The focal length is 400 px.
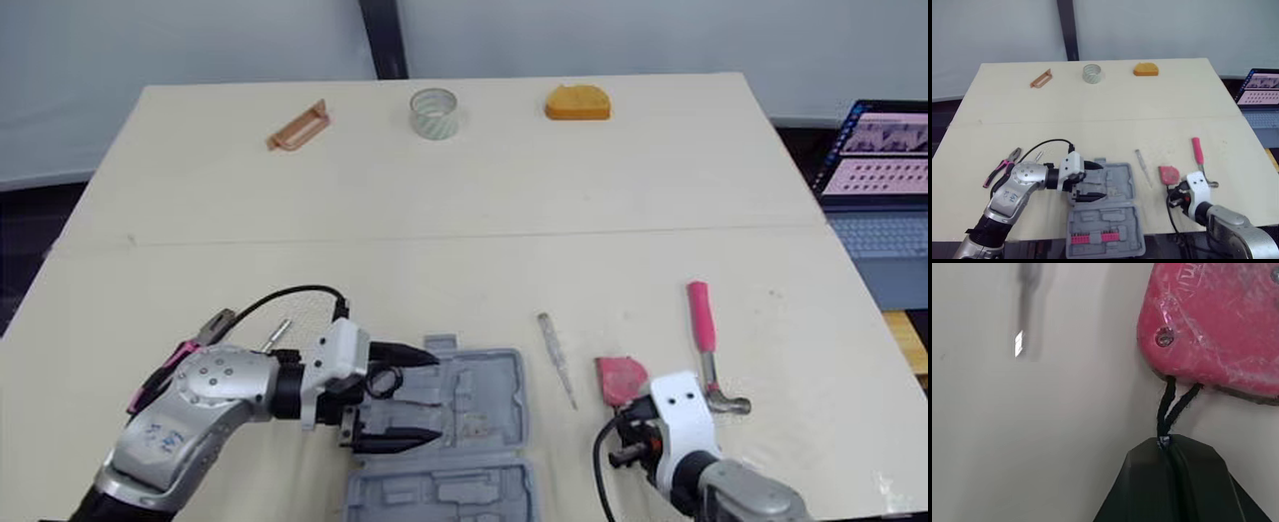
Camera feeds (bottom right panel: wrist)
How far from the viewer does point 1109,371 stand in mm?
114

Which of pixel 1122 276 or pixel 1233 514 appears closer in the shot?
pixel 1233 514

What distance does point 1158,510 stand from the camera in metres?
0.065

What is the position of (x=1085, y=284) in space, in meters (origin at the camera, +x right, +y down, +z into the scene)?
(-0.006, -0.033, 0.123)

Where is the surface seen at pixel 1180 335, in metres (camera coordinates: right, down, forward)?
(0.018, -0.013, 0.092)

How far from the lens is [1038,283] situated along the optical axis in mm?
126

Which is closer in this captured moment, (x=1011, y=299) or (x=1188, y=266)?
(x=1188, y=266)

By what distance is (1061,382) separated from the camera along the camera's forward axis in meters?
0.116

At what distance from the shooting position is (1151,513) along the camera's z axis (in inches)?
2.54

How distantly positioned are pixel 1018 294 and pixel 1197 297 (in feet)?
0.194

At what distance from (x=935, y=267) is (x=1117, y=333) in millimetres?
67

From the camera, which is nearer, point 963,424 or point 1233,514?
point 1233,514

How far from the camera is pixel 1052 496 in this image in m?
0.108

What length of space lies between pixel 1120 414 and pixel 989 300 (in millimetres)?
56

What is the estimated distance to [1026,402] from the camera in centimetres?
11.7

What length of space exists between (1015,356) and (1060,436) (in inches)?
1.12

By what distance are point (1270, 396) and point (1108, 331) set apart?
0.161 ft

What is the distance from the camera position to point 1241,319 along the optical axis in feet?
0.300

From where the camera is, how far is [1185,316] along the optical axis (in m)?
0.093

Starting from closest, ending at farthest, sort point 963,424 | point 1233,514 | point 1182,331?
point 1233,514
point 1182,331
point 963,424

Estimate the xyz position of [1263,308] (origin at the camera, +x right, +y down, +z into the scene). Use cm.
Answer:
(3.7, -2.0, 9.2)

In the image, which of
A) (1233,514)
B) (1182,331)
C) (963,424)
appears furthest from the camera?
(963,424)
